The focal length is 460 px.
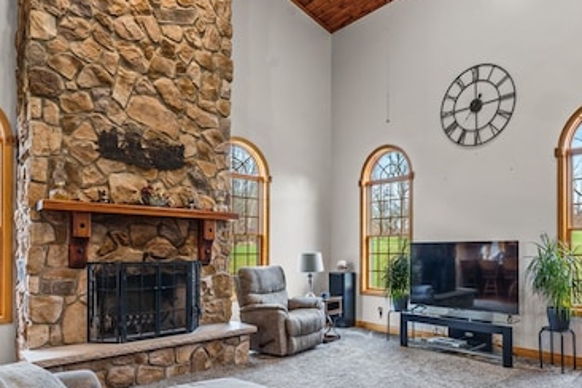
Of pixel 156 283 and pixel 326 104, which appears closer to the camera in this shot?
pixel 156 283

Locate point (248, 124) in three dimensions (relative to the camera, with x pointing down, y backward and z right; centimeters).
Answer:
(-91, -651, -52)

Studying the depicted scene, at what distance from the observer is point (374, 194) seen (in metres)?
6.62

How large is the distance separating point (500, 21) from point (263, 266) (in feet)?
13.8

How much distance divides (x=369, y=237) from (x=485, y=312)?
2247 mm

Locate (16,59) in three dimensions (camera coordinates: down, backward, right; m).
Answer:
(-1.20, -4.81, -2.47)

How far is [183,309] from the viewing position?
15.2 ft

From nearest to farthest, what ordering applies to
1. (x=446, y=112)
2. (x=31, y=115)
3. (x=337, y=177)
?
(x=31, y=115) → (x=446, y=112) → (x=337, y=177)

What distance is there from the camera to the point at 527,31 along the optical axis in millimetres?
4918

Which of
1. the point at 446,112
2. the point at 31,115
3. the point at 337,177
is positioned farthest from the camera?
the point at 337,177

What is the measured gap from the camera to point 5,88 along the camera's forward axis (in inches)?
188

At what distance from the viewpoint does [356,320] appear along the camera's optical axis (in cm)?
653

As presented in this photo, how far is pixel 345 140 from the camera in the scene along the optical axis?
707 cm

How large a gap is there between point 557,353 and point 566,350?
0.35 ft

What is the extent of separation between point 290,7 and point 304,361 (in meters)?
5.07

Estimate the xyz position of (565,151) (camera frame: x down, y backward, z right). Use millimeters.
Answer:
(-440, -4458, 2846)

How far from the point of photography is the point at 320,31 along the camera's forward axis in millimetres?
7408

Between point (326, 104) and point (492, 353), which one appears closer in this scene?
point (492, 353)

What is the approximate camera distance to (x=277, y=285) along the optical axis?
572 centimetres

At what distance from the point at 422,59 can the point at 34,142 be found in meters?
4.47

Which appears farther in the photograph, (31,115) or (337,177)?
(337,177)

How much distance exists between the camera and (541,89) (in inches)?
186

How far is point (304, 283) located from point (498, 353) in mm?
2981
